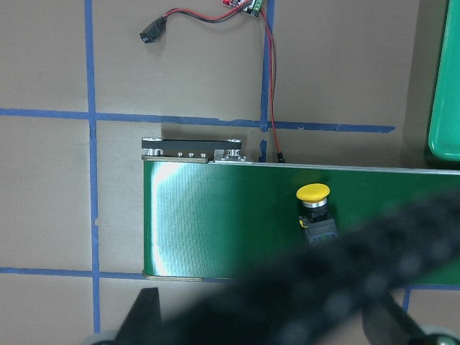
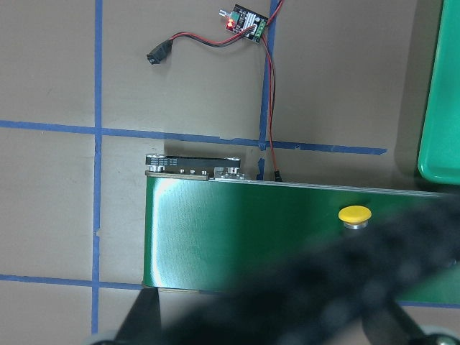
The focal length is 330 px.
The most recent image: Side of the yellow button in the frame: right.
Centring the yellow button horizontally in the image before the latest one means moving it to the left.
